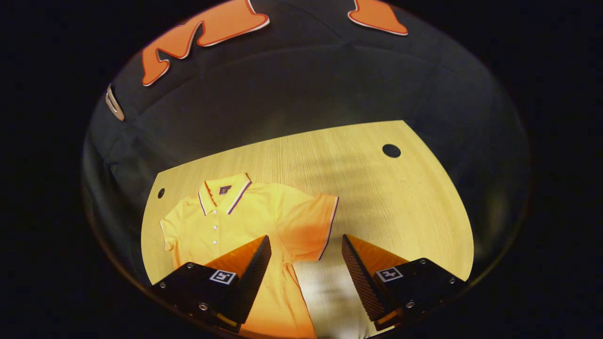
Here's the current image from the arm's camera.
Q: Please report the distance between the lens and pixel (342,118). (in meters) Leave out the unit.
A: 0.414
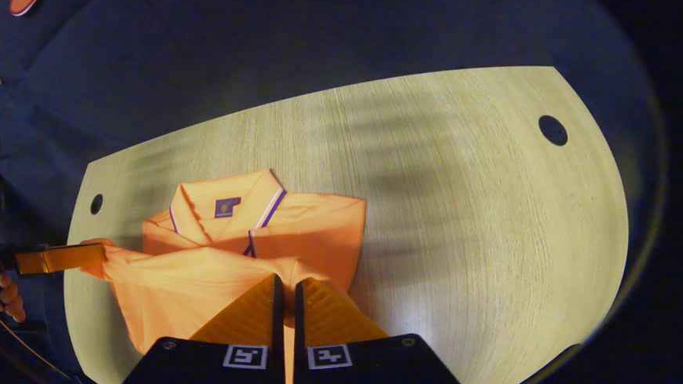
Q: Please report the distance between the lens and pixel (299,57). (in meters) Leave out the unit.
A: 0.265
